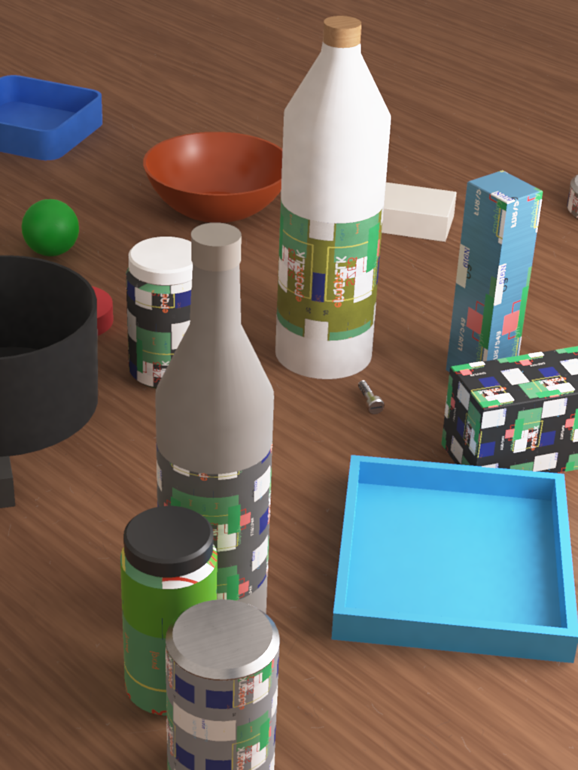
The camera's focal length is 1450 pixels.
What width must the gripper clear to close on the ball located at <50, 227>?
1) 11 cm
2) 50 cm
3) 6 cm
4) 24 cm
3

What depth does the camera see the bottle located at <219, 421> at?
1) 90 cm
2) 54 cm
1

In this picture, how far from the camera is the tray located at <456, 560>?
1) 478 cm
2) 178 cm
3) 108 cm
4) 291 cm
3

